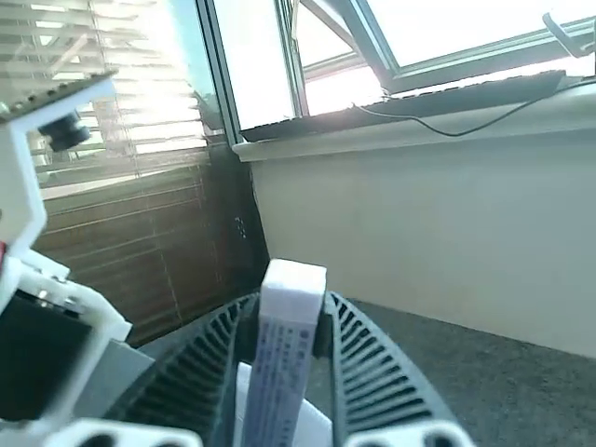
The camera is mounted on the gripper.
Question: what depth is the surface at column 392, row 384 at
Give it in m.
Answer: 0.088 meters

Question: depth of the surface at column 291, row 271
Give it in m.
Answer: 0.121 meters

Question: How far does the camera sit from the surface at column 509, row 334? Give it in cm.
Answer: 49.3 centimeters

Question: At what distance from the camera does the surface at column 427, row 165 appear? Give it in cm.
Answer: 49.8 centimeters

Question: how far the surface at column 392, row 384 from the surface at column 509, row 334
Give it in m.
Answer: 0.470 meters

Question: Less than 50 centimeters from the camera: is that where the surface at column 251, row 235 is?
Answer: nope

